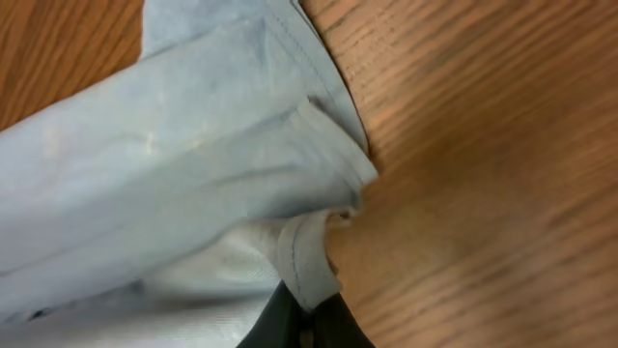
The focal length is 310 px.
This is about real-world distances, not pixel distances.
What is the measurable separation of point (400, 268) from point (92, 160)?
0.703 feet

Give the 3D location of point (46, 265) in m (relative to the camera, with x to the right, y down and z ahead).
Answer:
(-0.217, 0.077, 0.259)

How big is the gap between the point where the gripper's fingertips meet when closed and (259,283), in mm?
101

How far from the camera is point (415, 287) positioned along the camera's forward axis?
0.571ft

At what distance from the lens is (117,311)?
0.241 m

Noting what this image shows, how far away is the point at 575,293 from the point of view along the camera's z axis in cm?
15.1

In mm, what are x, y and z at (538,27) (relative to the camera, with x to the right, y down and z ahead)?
(98, -61, 131)

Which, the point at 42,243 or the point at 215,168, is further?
the point at 42,243

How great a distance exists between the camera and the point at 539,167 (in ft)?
0.470

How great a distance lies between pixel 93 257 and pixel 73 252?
2.0 cm

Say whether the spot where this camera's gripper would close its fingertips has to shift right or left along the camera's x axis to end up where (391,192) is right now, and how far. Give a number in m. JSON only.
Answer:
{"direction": "right", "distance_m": 0.045}

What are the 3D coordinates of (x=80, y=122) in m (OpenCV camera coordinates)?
(-0.152, -0.034, 0.209)

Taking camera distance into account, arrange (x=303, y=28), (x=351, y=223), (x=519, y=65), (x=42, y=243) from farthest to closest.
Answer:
(x=42, y=243)
(x=351, y=223)
(x=303, y=28)
(x=519, y=65)

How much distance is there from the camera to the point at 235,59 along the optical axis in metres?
0.168

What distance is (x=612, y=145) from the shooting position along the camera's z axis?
133 millimetres

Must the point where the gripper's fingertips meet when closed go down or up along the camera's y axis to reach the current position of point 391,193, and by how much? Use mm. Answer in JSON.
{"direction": "up", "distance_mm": 24}

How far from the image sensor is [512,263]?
15.6 centimetres

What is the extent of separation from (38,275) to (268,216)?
229 millimetres

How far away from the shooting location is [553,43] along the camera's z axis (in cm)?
13.1

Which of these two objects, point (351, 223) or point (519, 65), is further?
point (351, 223)

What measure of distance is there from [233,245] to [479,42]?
172mm

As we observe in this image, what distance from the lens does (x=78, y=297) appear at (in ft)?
0.847

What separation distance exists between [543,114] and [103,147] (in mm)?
253

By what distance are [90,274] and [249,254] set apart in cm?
15.0

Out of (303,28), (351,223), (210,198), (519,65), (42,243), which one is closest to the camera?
(519,65)

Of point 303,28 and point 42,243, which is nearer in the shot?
point 303,28

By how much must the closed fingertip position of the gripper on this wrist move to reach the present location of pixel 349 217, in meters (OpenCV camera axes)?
(0.024, -0.010, 0.081)
